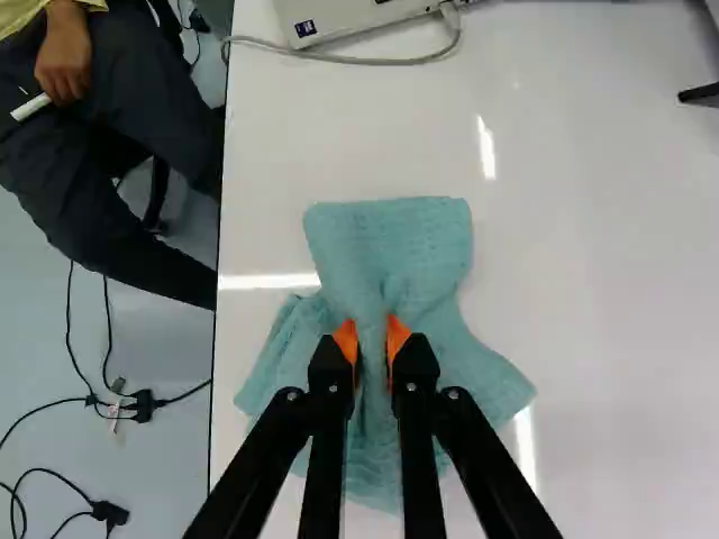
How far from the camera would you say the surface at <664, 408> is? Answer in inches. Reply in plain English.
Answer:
From the viewpoint of this photo, the surface at <664, 408> is 7.8 in away.
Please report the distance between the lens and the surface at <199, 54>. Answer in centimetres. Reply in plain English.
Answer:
The distance between the lens and the surface at <199, 54> is 124.0 cm.
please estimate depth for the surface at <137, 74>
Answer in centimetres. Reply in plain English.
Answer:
From where the picture was taken, the surface at <137, 74> is about 48.7 cm away.
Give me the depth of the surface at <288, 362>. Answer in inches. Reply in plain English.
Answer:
The surface at <288, 362> has a depth from the camera of 7.4 in.
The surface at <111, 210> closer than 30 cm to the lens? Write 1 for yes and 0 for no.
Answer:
0
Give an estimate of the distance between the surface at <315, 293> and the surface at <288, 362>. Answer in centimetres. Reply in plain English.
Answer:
The segment joining the surface at <315, 293> and the surface at <288, 362> has a length of 5.3 cm.
